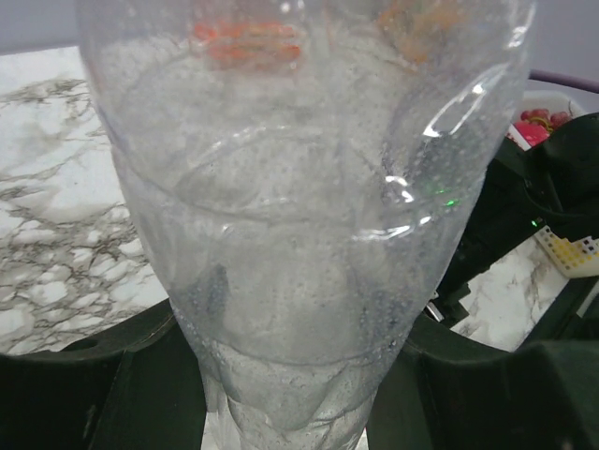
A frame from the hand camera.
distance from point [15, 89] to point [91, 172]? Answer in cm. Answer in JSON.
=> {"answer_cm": 15.9}
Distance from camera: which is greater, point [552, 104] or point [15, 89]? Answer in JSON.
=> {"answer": "point [552, 104]"}
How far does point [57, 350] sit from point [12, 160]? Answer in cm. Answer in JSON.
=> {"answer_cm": 22.9}
